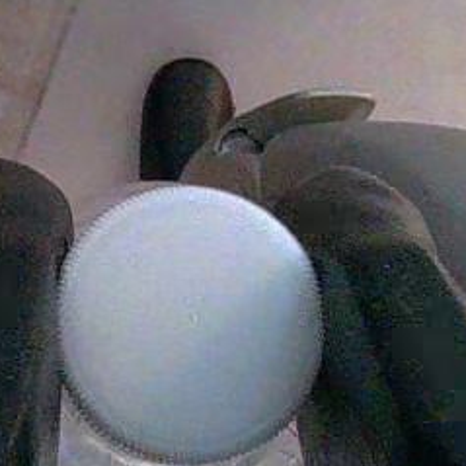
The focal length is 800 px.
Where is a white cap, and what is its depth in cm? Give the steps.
Position in the image: (192, 332)
Opposite edges: (191, 188), (191, 461)
Size in the image = 461 - 188 = 273 px
True size ≈ 2.7 cm
Distance = focal length × true size / size in the image = 800 × 2.7 / 273 = 7.9 cm
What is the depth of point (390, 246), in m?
0.08
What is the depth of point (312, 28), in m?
0.60
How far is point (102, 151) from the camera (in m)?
0.63
